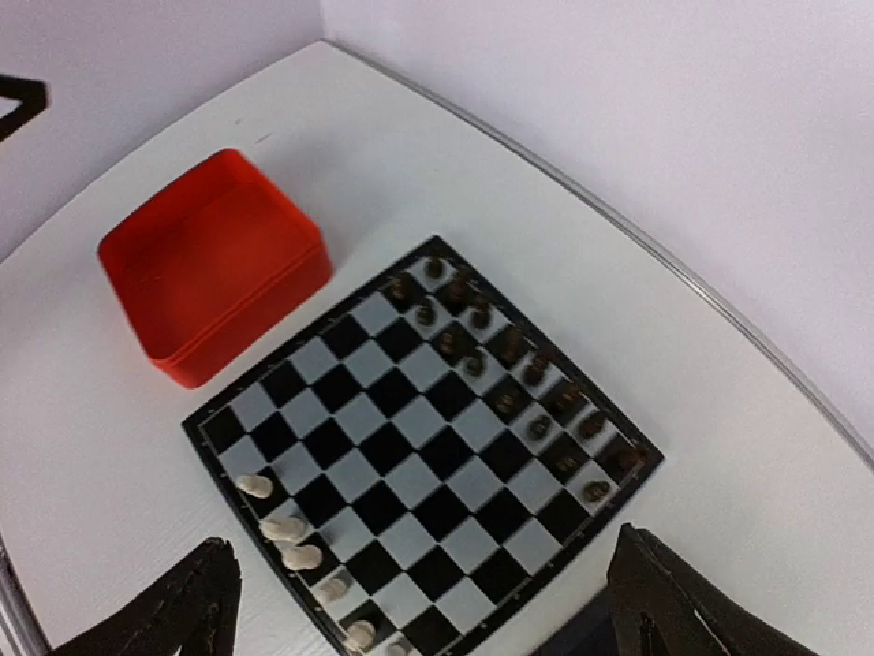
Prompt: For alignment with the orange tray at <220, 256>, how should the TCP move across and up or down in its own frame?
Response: left: 204 millimeters and down: 42 millimeters

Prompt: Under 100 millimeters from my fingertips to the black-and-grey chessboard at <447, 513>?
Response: no

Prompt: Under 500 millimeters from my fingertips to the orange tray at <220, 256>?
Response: yes

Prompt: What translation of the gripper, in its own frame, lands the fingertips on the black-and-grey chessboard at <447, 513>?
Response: right: 17 millimeters, down: 175 millimeters and forward: 169 millimeters

